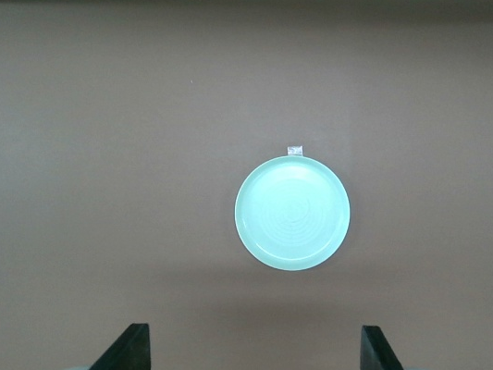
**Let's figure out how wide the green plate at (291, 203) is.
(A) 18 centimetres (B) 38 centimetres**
A

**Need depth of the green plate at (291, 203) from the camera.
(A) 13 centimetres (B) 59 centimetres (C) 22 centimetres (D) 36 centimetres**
B

